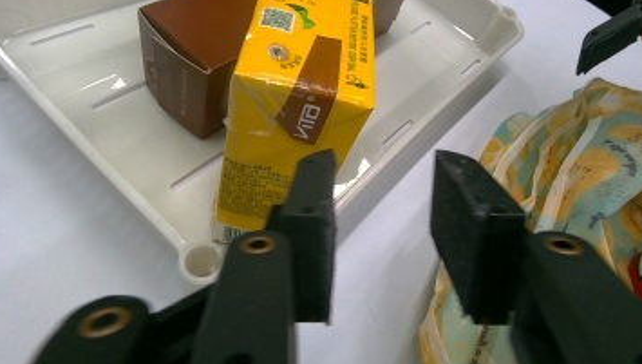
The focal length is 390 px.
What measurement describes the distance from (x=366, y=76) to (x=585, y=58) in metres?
0.17

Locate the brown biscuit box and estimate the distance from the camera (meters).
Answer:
(183,58), 0.176 meters

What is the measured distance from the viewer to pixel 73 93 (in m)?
0.21

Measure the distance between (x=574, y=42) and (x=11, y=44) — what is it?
475mm

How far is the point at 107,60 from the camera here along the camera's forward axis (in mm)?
232

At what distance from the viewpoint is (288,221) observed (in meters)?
0.08

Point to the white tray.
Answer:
[187, 230]

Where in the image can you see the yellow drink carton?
(295, 96)

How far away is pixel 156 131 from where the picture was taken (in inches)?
8.47

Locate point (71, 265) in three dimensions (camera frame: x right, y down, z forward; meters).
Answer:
(-0.107, 0.036, 0.175)

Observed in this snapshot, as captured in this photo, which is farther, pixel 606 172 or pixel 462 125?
pixel 462 125

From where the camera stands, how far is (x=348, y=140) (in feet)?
0.40

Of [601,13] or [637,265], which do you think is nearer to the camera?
[637,265]

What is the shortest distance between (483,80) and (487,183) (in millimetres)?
272

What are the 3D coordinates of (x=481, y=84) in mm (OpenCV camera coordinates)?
(134, -81, 317)

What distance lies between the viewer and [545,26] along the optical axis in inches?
15.76

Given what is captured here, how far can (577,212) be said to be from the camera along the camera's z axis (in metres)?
0.17

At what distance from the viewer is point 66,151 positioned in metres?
0.20

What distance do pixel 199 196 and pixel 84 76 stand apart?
97 mm

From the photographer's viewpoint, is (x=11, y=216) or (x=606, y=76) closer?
(x=11, y=216)
